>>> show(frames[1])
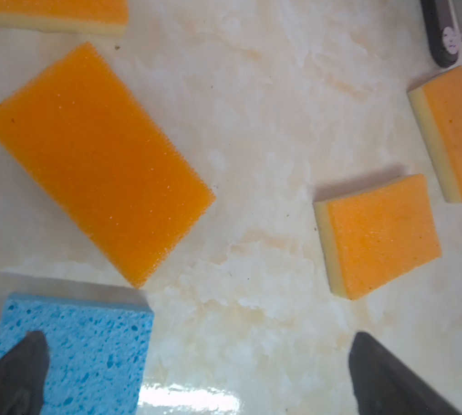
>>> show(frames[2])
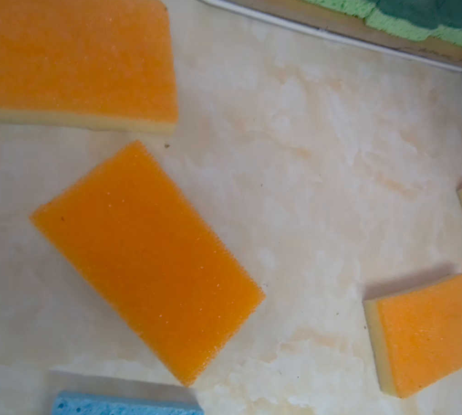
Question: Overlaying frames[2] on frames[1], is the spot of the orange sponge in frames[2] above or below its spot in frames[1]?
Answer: below

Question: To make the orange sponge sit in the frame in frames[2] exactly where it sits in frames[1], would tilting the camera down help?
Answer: yes

